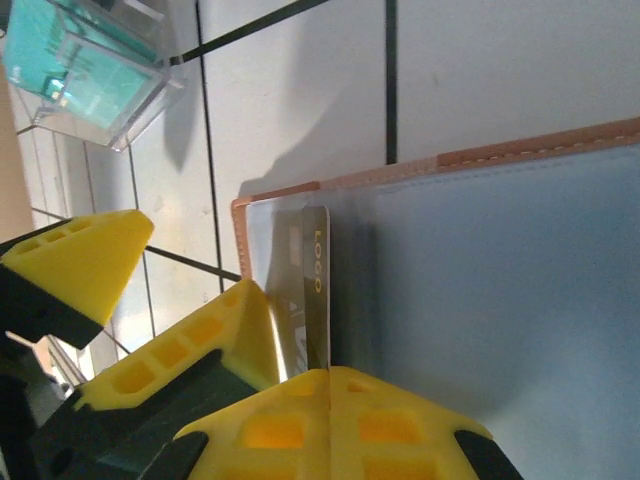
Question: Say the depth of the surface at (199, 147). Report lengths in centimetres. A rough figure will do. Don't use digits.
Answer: Nineteen centimetres

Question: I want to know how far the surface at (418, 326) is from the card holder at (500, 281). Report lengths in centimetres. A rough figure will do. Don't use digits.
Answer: Three centimetres

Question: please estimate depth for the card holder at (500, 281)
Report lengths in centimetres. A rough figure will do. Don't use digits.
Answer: Nine centimetres

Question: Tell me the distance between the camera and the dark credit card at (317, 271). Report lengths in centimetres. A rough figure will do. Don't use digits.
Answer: Eleven centimetres

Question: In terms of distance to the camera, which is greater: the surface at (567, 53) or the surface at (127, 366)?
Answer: The surface at (127, 366)

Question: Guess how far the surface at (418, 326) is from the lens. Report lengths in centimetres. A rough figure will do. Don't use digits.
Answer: Eleven centimetres

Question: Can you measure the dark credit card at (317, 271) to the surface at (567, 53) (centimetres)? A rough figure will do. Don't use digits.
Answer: Eight centimetres

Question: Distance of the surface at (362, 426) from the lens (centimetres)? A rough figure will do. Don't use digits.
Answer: Seven centimetres

